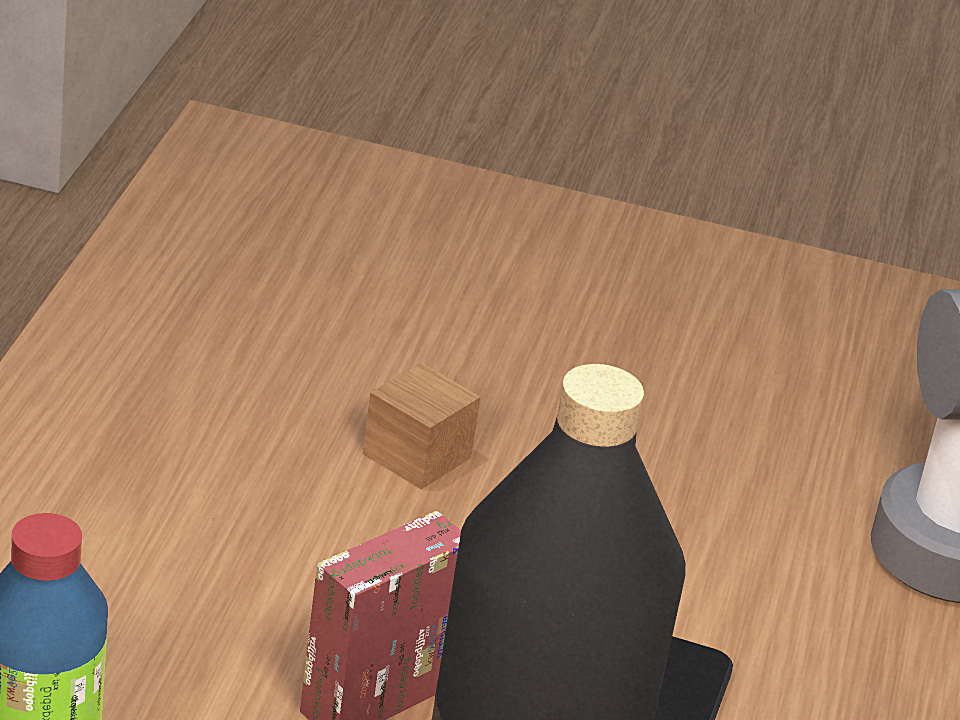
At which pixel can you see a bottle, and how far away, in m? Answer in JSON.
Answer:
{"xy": [566, 574], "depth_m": 1.008}

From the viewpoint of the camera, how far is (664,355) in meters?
1.587

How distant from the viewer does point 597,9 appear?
3.790 metres

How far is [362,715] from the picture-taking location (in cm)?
128.3

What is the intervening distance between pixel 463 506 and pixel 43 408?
234 mm

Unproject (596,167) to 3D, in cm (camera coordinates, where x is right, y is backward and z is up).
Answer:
(14.7, -343.1, 24.3)

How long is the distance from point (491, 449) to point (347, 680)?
0.259 meters

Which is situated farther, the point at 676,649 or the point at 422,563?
the point at 676,649

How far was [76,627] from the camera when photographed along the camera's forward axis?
1.174 meters

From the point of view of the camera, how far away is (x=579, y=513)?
1.006 metres

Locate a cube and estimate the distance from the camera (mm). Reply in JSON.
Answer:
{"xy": [421, 425], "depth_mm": 1432}

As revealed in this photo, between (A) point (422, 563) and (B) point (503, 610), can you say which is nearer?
(B) point (503, 610)

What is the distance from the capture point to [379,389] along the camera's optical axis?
4.757 feet

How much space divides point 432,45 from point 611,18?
28.3cm

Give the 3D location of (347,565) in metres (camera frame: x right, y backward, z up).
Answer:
(-0.061, -1.245, -0.094)

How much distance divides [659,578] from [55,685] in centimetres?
30.3

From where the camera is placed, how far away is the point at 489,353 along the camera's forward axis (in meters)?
1.566

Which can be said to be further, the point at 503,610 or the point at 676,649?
the point at 676,649

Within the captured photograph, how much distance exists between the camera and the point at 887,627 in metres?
1.405
